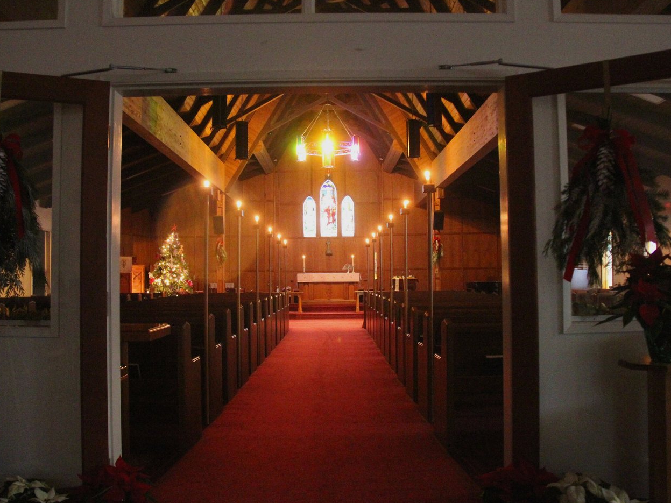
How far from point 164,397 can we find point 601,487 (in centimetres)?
257

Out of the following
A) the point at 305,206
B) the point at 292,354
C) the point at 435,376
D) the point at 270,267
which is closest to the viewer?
the point at 435,376

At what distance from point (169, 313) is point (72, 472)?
8.18 ft

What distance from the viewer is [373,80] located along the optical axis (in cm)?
272

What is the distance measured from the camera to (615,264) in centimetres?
254

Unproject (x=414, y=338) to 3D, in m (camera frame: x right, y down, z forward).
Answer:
(0.65, 0.72, 5.27)

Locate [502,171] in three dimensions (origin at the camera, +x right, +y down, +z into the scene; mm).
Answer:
(737, -351, 2814)

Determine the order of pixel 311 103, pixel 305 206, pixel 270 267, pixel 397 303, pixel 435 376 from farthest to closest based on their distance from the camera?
pixel 305 206 → pixel 311 103 → pixel 270 267 → pixel 397 303 → pixel 435 376

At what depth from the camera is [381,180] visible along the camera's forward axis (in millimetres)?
19005

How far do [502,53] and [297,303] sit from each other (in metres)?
15.5

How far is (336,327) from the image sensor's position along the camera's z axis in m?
12.9

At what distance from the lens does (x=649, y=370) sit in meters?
2.17

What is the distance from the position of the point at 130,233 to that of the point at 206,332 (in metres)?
12.6

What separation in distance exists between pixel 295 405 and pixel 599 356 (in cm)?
294

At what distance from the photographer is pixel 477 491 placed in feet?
9.89

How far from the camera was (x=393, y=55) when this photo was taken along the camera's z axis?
2.71 meters

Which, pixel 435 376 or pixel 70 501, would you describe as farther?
pixel 435 376

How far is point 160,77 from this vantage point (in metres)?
2.69

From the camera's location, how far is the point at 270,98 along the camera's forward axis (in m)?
13.2

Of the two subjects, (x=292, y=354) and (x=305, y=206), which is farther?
(x=305, y=206)

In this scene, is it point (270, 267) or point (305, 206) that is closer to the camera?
point (270, 267)

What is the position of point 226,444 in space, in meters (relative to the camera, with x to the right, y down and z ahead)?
(-0.67, 1.18, 3.89)

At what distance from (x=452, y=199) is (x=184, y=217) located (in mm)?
7715
